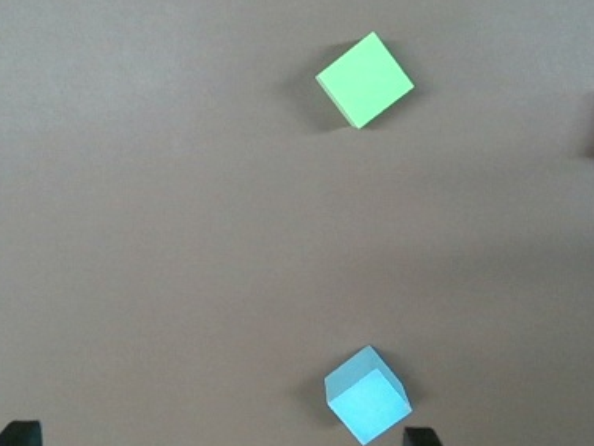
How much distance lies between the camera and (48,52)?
590 mm

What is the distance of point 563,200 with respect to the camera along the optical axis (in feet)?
2.05

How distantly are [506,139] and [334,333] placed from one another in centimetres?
26.2

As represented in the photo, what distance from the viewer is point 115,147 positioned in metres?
0.61

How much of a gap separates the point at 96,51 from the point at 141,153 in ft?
0.35

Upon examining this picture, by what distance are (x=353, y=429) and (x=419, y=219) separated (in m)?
0.22

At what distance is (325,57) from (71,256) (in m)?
0.33

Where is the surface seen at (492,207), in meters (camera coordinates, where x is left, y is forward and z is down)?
(-0.196, 0.627, -0.016)

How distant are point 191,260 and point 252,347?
0.375ft

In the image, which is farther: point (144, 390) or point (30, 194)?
point (144, 390)

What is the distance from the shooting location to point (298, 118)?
1.991 ft

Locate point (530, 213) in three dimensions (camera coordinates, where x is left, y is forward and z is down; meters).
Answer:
(-0.234, 0.628, -0.009)

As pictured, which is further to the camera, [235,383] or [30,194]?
[235,383]

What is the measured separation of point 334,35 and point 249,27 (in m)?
0.08

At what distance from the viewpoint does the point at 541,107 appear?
1.998ft

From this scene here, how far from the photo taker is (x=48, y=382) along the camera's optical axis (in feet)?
2.15

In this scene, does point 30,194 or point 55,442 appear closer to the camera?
point 30,194

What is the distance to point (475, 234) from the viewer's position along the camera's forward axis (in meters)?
0.63

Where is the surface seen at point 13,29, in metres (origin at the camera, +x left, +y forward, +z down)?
(0.280, 0.585, -0.191)

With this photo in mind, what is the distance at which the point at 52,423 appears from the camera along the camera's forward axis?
66.4 centimetres

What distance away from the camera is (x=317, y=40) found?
0.59m
